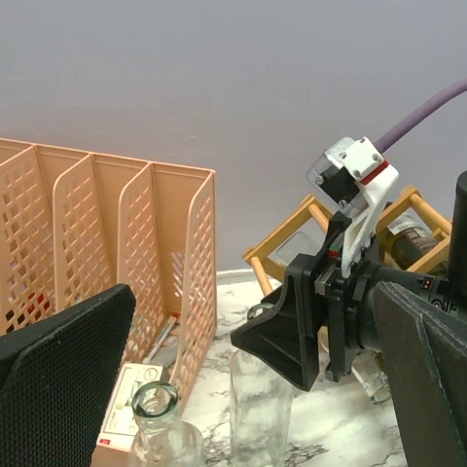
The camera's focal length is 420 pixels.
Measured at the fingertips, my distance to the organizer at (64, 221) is 424 millimeters.
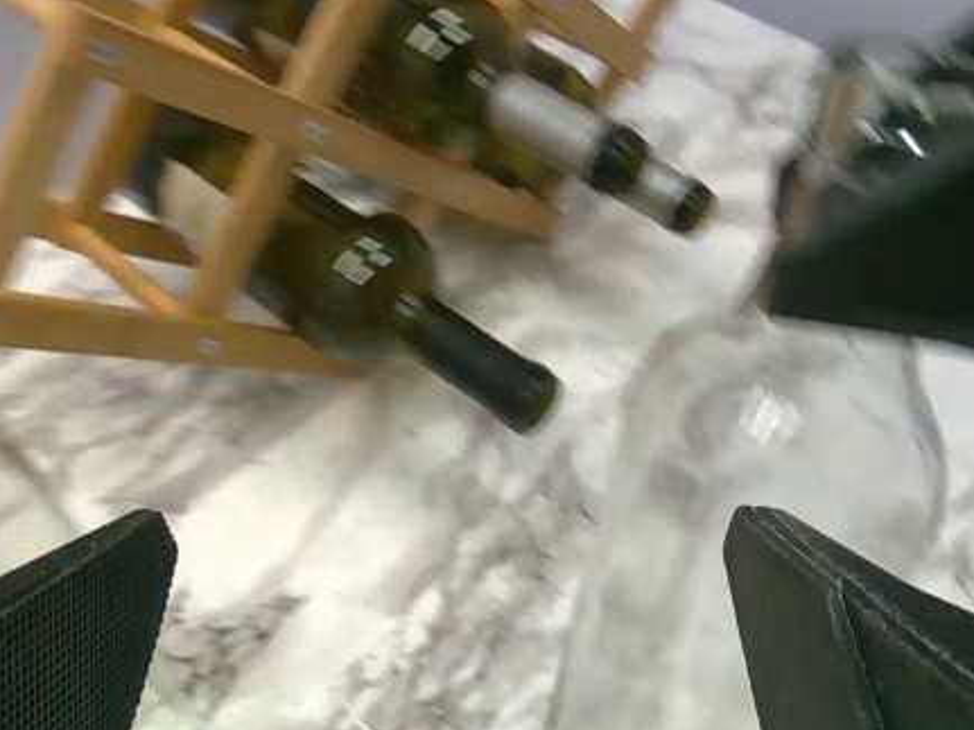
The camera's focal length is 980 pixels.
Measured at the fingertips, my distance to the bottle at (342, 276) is 307 millimeters.
